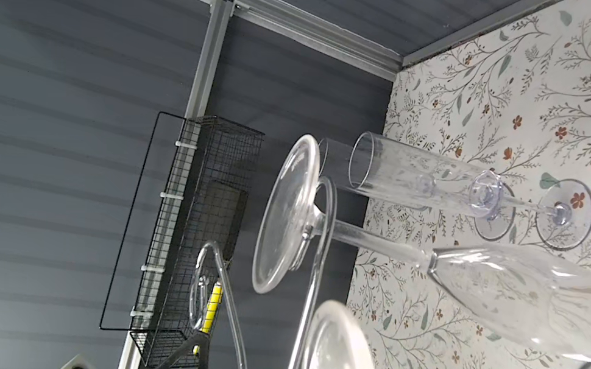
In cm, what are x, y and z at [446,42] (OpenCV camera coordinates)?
(27.9, -24.6, 71.0)

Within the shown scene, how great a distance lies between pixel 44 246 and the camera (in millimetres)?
773

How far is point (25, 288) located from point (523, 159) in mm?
792

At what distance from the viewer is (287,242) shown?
18.3 cm

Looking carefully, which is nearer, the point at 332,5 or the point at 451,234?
the point at 451,234

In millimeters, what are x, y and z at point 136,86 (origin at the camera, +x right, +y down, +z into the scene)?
(-272, -165, 799)

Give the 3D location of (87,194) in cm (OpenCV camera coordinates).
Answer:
(-34.2, 1.5, 78.6)

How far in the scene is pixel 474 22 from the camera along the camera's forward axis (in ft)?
2.167

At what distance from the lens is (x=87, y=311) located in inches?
31.16

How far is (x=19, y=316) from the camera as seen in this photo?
0.769 metres

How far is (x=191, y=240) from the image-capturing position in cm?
80.7

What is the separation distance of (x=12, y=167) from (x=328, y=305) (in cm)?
78.2

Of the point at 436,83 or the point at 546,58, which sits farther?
the point at 436,83

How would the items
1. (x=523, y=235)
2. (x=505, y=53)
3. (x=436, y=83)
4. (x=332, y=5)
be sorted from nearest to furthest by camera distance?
1. (x=523, y=235)
2. (x=505, y=53)
3. (x=436, y=83)
4. (x=332, y=5)

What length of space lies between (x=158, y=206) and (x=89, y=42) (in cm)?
28.4

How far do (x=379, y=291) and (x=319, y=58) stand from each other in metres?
0.473

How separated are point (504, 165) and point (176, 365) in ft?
1.472

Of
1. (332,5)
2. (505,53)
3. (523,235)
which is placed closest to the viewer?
(523,235)

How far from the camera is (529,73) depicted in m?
0.480

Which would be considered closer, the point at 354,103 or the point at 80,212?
the point at 80,212

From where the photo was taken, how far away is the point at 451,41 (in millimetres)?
694

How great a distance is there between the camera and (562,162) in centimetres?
40.4

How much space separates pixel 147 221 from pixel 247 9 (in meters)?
0.416
